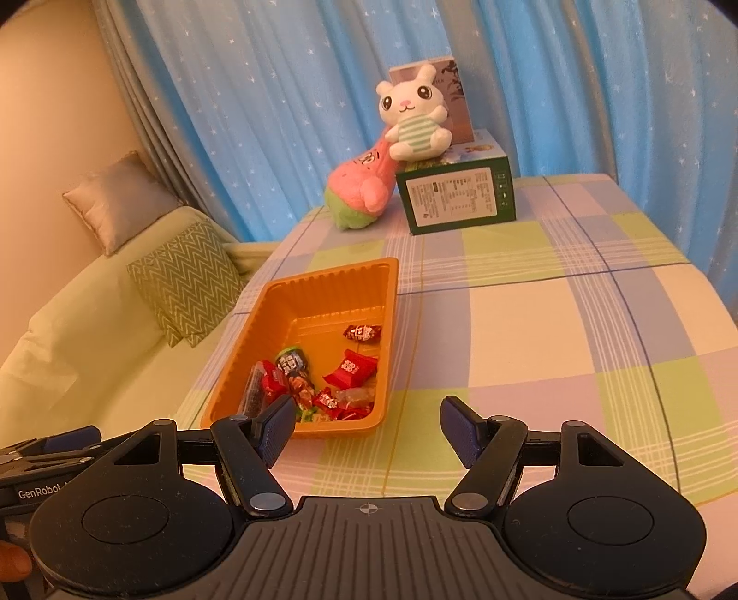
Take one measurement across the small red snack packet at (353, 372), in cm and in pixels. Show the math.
Real size ≈ 3.4 cm
Opposite edges: (342, 362), (364, 381)
Apparent size = sqrt((364 - 342)^2 + (381 - 362)^2) = 29 px
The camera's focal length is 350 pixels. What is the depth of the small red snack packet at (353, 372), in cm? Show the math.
Depth = focal length * real size / apparent size = 350 * 3.4 / 29 = 41.0 cm
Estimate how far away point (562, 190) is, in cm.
61.8
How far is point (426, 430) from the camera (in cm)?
33.8
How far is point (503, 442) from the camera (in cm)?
7.9
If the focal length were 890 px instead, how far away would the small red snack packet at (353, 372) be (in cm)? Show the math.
Depth = focal length * real size / apparent size = 890 * 3.4 / 29 = 104.3 cm
